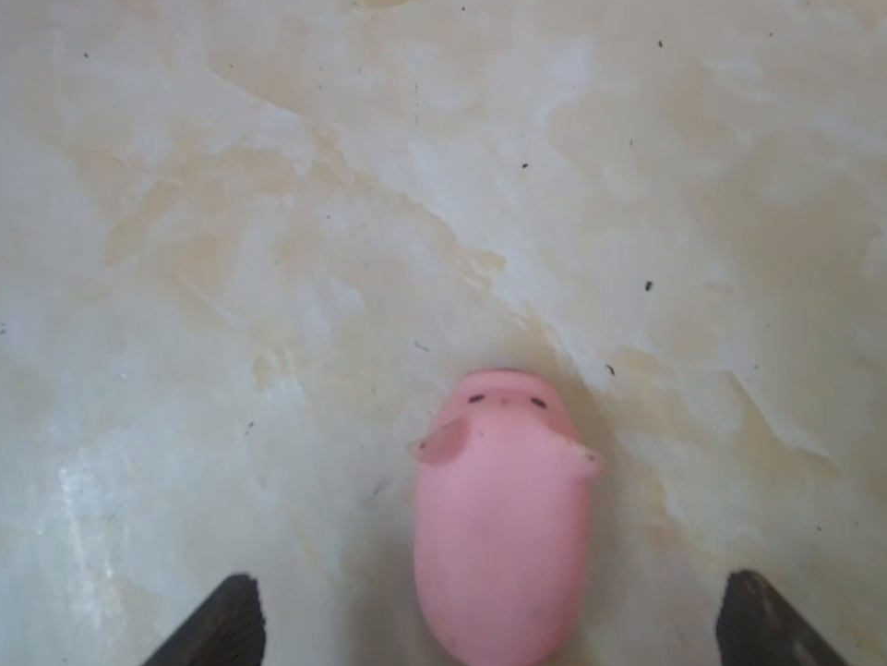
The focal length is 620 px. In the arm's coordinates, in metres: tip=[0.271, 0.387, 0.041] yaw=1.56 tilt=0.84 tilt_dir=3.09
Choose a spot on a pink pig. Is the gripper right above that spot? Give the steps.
Pink pig: pixel (498, 529)
Going straight down, the gripper lands at: (487, 608)
Gap right in the picture ≈ 0.002 m
Gap up in the picture ≈ 0.011 m
Picture right, in the arm's axes = (cos(yaw), sin(yaw)) = (cos(1.56), sin(1.56)) = (0.011, 1.000)
Picture up, in the arm's axes = (-sin(yaw), cos(yaw)) = (-1.000, 0.011)
Move = gap right × picture right + gap up × picture up = 0.002 × (0.011, 1.000) + 0.011 × (-1.000, 0.011) = (-0.011, 0.002) m
Goal = tip + move = (0.271, 0.387) + (-0.011, 0.002) = (0.260, 0.389) m
Distance to move = √((-0.011)² + 0.002²) = 0.011 m
Lined up (within 0.02 m)? 0.011 < 0.02, so yes
